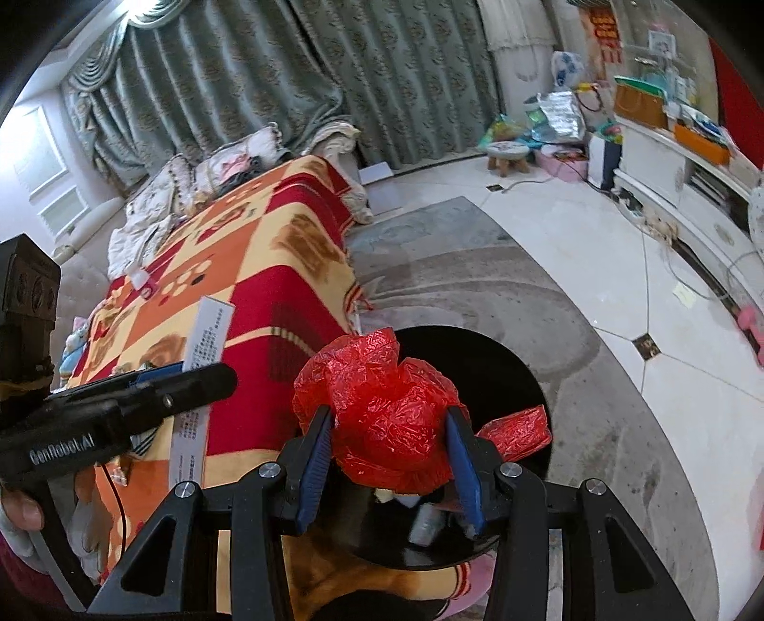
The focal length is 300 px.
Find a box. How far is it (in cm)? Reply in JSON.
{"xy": [206, 348], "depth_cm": 13.1}
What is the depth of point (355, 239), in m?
1.339
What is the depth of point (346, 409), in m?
0.106
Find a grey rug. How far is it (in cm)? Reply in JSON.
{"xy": [454, 267], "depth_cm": 101.9}
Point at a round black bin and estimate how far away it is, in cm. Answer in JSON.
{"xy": [502, 382], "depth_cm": 23.4}
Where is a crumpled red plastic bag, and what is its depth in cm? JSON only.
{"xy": [387, 410], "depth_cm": 10.6}
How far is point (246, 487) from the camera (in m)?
0.066
